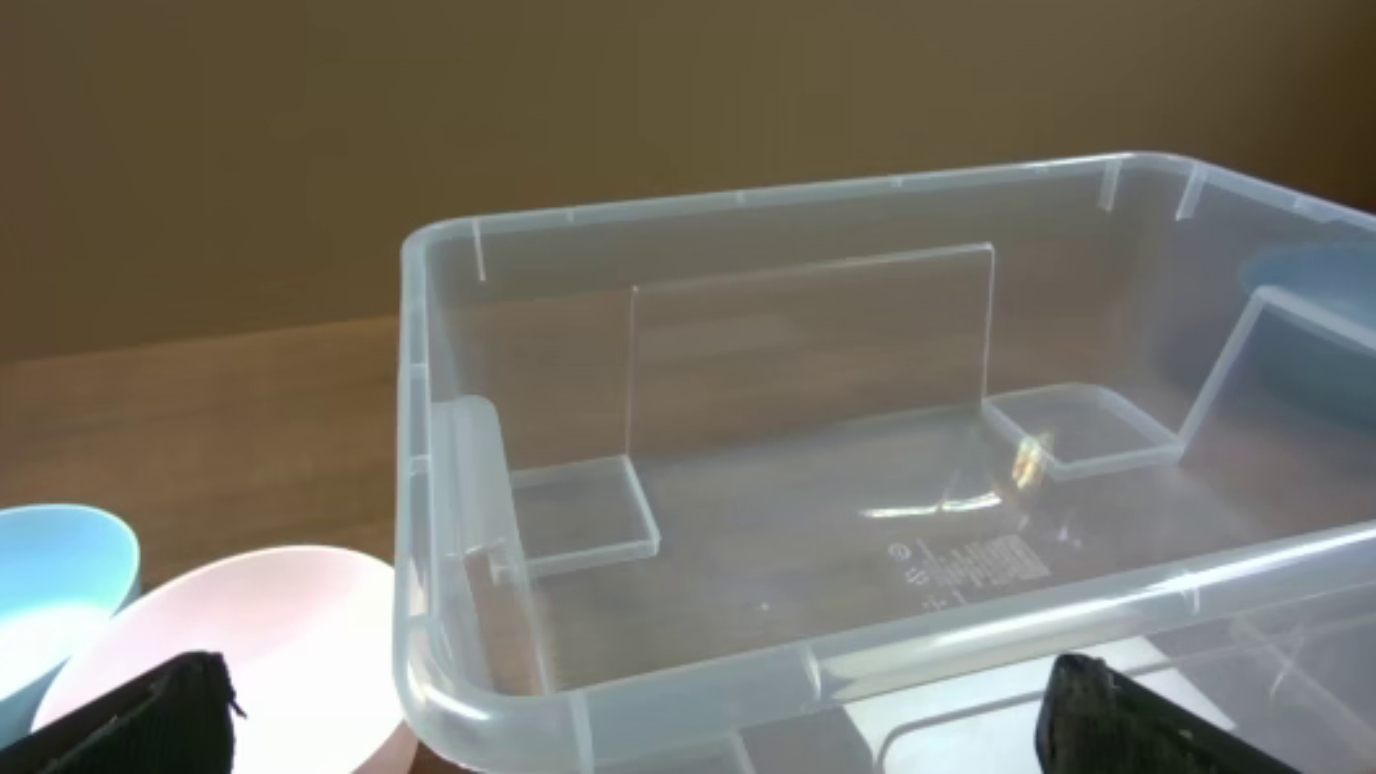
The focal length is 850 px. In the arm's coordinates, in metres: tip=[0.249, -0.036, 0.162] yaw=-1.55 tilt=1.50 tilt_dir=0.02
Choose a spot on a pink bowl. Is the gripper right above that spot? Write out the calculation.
Pink bowl: pixel (284, 606)
Going straight down, the gripper lands: below the image
Error right in the image ≈ -0.137 m
Error up in the image ≈ 0.164 m
Image right, in the arm's axes = (cos(yaw), sin(yaw)) = (cos(-1.55), sin(-1.55)) = (0.021, -1.000)
Image up, in the arm's axes = (-sin(yaw), cos(yaw)) = (1.000, 0.021)
Move = error right × image right + error up × image up = -0.137 × (0.021, -1.000) + 0.164 × (1.000, 0.021) = (0.161, 0.140) m
Target = tip + move = (0.249, -0.036) + (0.161, 0.140) = (0.410, 0.104) m
Length of the move = √(0.161² + 0.140²) = 0.213 m
Lined up (within 0.02 m)? 0.213 ≥ 0.02, so no
